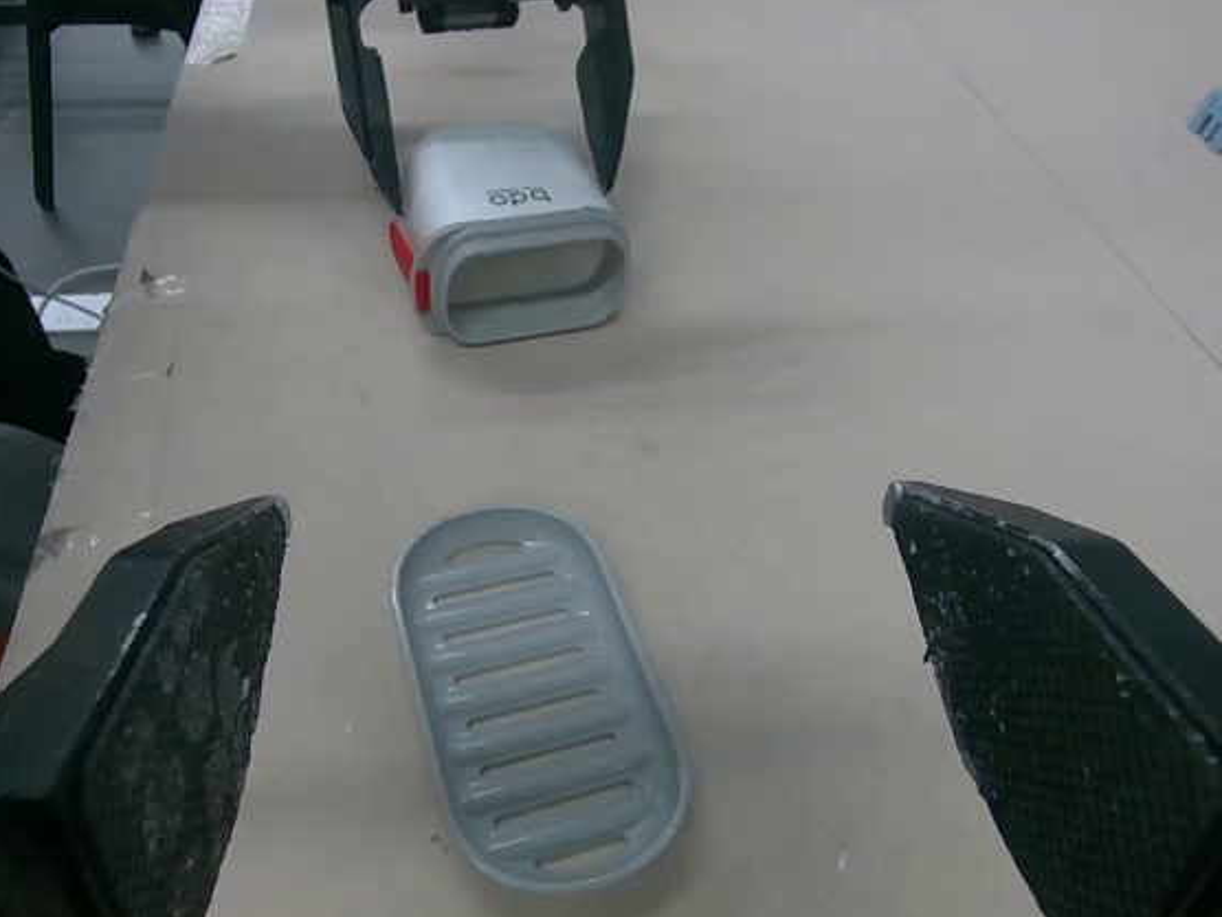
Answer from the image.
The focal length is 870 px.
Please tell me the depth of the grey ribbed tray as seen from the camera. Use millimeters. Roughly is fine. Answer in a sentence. The camera is 202 millimetres from the grey ribbed tray.
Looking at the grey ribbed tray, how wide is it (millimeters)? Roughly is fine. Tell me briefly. Just about 56 millimetres.
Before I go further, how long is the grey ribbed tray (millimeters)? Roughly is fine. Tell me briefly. around 100 millimetres
